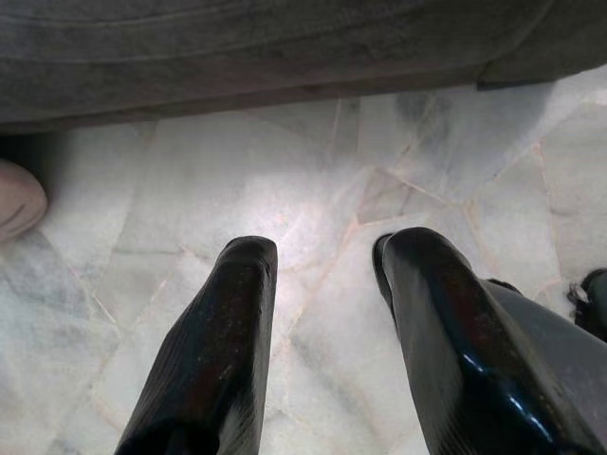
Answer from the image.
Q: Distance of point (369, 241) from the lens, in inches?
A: I'd estimate 25.4 in.
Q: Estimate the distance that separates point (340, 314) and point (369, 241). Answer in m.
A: The distance is about 0.132 m.
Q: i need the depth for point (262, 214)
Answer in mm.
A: 675 mm.
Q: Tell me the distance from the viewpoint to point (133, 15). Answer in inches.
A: The camera is 11.7 in from point (133, 15).
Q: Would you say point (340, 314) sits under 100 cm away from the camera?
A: Yes
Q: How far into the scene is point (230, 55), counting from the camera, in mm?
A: I'd estimate 333 mm.
